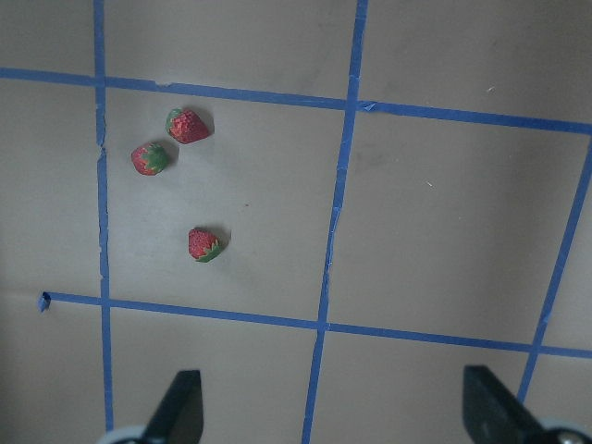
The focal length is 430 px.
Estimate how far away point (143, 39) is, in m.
0.402
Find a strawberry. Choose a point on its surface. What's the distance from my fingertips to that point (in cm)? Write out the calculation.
Where the fingertips would meet: pixel (330, 378), depth ≈ 16.0 cm
Strawberry: pixel (186, 127), depth ≈ 39.6 cm
Ahead = object depth − fingertip depth = 39.6 − 16.0 = 23.6 cm
Right of the fingertips ≈ -11.4 cm
Down from the fingertips ≈ -14.7 cm
Distance = √(ahead² + right² + down²) = √(23.6² + (-11.4)² + (-14.7)²) = 30.1 cm
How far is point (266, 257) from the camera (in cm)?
45.6
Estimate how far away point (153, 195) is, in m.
0.445
